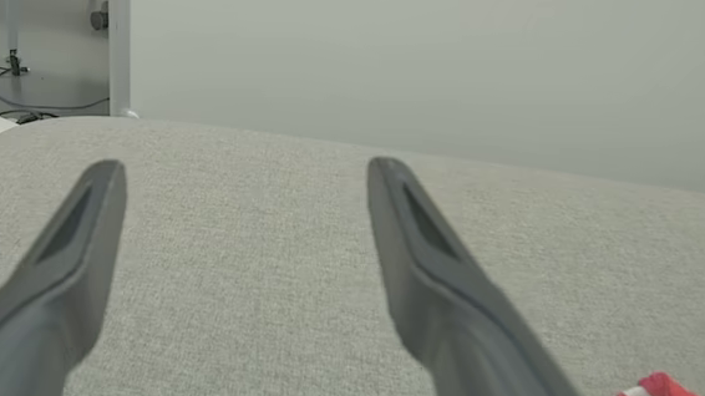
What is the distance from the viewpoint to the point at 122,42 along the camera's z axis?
69.3 cm

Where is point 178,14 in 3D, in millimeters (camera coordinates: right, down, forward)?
(-199, -214, 672)

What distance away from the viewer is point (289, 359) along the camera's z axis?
0.941 feet

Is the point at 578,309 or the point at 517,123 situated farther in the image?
the point at 517,123

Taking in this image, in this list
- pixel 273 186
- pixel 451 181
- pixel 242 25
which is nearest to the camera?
pixel 273 186

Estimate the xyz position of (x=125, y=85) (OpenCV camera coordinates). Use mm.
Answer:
(-284, -141, 722)

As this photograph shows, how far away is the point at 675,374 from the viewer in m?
0.328

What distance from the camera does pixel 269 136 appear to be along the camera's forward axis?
49.6cm

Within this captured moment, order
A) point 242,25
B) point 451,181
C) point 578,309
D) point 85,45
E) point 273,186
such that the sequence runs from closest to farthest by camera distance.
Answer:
point 578,309
point 273,186
point 451,181
point 242,25
point 85,45

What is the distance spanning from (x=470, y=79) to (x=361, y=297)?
42.6 centimetres

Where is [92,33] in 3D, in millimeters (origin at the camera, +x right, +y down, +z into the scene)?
(-745, -478, 1628)

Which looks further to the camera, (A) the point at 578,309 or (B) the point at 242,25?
(B) the point at 242,25

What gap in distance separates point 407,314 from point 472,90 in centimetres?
63.8

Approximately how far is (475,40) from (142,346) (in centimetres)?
51.7

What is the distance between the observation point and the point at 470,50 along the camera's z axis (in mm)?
681

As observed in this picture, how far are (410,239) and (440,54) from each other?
2.025 feet

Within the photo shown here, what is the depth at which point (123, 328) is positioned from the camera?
0.281m

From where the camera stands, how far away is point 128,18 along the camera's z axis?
67.6cm

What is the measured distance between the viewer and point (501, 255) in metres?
0.387

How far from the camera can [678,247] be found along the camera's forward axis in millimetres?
436

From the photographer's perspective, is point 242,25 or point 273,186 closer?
point 273,186

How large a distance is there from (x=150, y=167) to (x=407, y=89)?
37.1cm
